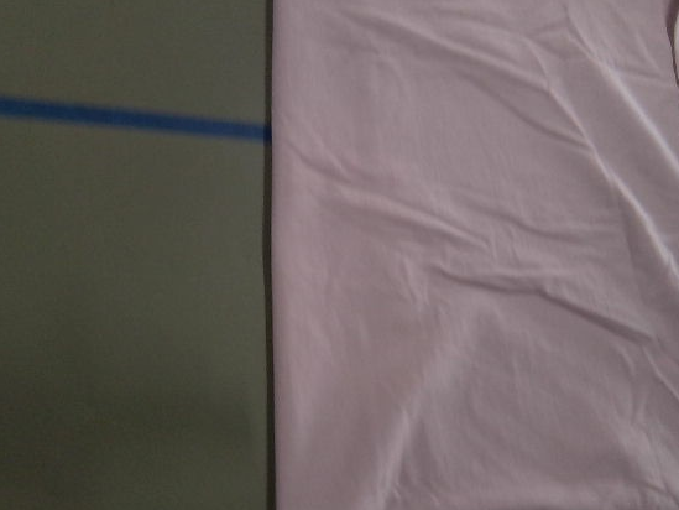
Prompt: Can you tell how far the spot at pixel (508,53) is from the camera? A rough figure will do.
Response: 348 millimetres

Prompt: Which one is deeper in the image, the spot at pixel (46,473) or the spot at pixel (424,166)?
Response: the spot at pixel (424,166)

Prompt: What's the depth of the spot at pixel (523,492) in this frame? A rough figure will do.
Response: 264 millimetres

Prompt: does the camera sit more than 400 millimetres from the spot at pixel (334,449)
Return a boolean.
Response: false

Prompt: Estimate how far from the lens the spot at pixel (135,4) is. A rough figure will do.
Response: 283 millimetres

